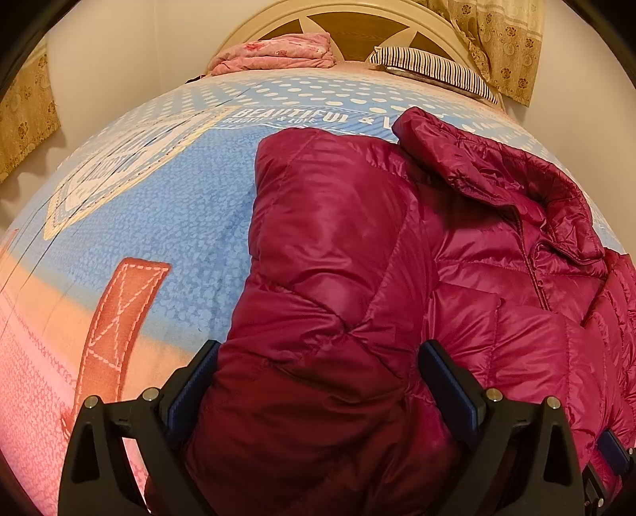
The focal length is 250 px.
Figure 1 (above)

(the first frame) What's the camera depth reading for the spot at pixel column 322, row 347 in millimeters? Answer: 71
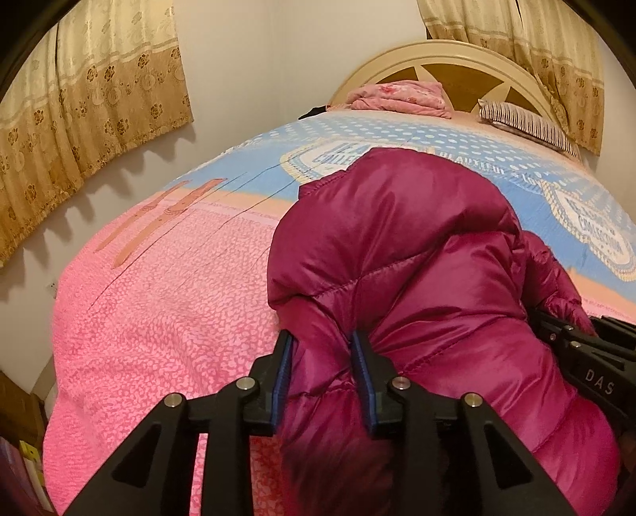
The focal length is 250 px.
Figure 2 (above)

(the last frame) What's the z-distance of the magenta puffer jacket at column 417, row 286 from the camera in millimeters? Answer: 109
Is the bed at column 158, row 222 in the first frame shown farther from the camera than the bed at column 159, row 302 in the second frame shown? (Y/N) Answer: N
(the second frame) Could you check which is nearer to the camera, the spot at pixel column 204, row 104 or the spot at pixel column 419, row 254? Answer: spot at pixel column 419, row 254
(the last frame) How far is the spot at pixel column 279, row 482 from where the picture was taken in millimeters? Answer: 95
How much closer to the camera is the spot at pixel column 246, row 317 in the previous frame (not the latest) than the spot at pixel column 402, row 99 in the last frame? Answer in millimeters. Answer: 897
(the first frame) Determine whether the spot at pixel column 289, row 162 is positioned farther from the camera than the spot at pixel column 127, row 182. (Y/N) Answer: N
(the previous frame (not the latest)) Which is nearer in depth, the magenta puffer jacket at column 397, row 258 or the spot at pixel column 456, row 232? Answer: magenta puffer jacket at column 397, row 258
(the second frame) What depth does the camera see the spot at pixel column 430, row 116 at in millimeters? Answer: 953
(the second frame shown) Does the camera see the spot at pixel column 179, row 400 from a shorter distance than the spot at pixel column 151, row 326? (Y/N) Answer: Y
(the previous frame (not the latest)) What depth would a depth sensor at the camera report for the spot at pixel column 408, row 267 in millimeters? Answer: 95
